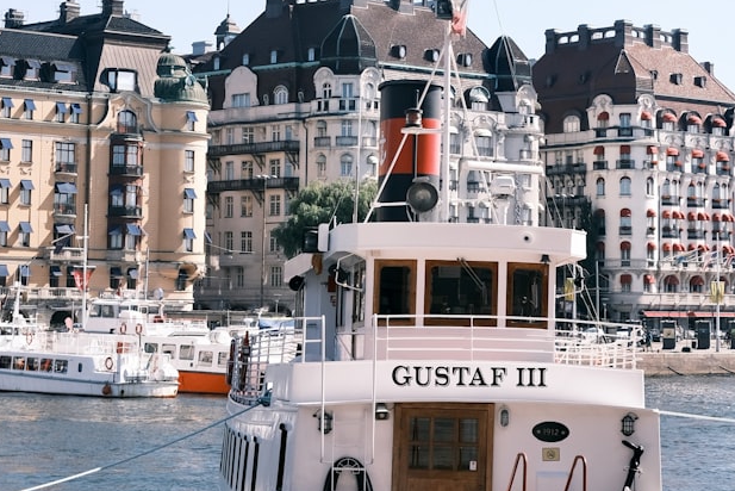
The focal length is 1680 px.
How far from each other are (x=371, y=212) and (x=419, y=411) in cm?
472

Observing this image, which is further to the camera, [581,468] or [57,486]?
[57,486]

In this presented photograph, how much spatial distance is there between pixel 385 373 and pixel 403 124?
7245 millimetres

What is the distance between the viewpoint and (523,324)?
2708 centimetres

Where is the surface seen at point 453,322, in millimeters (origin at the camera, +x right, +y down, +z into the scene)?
(1372, 1229, 26790)

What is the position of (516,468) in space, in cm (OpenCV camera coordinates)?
(224, 336, 2518)

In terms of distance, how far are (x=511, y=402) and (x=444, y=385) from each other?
1102 millimetres

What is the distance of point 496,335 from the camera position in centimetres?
2675

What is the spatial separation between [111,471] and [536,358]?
92.2 ft

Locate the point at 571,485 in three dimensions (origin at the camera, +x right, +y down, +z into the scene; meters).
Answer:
(3.14, 3.70, 25.81)

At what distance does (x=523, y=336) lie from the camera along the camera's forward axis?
88.1 ft

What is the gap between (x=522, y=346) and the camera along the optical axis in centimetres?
2694

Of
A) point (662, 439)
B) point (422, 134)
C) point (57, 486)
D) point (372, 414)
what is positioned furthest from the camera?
point (662, 439)

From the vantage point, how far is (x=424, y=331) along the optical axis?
87.3ft

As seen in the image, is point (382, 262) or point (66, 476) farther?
point (66, 476)

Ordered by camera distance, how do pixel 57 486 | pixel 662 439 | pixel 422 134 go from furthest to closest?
pixel 662 439, pixel 57 486, pixel 422 134

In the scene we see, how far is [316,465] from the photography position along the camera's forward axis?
2557cm

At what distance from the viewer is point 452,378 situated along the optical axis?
25.0 m

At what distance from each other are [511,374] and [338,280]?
515cm

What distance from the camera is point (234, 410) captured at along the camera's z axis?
34.3 metres

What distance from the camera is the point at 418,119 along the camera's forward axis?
97.7 ft

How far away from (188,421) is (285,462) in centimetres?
4926

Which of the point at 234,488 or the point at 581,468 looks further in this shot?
the point at 234,488
